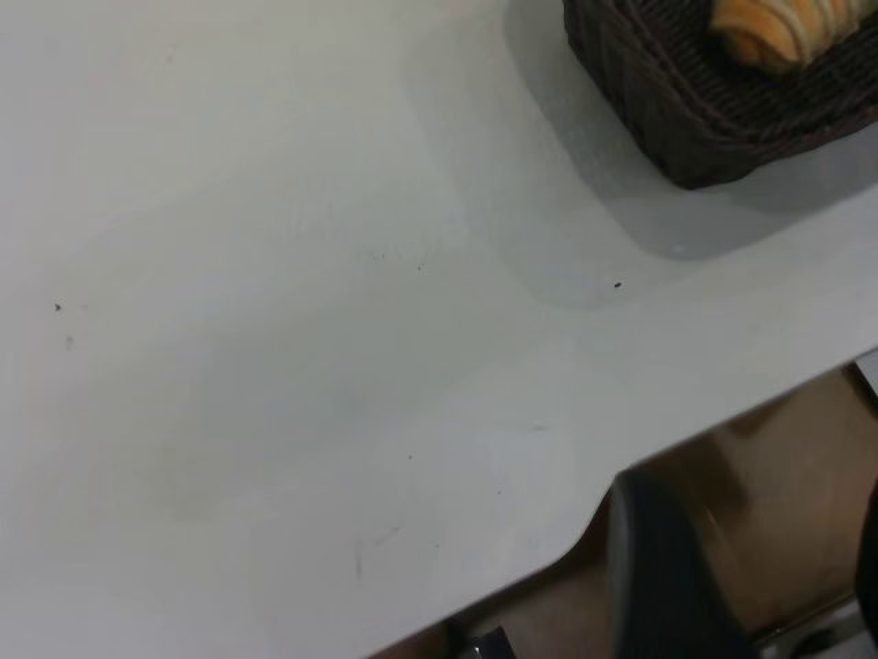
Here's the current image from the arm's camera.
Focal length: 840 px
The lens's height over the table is 42.4 centimeters.
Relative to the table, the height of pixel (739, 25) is 4.8 centimeters.
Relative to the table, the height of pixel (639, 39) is 9.7 centimeters.
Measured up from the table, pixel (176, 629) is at 0.0 centimeters.
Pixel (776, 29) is 5.7 centimeters above the table.
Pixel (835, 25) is 5.4 centimeters above the table.
